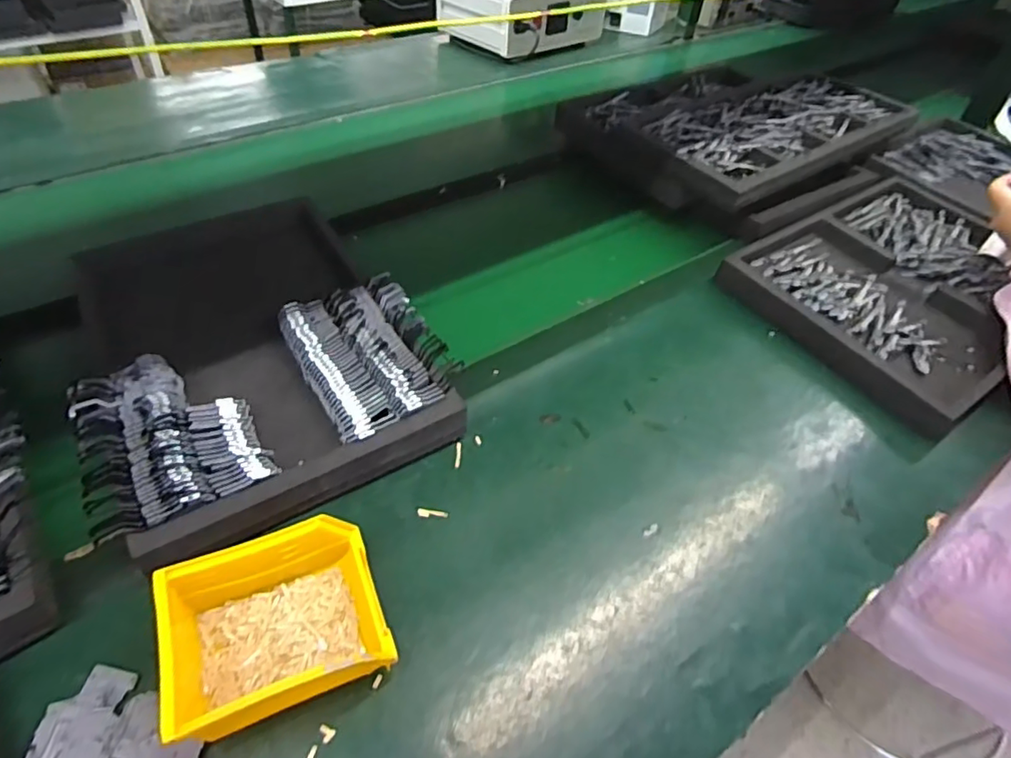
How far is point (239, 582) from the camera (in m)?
0.38
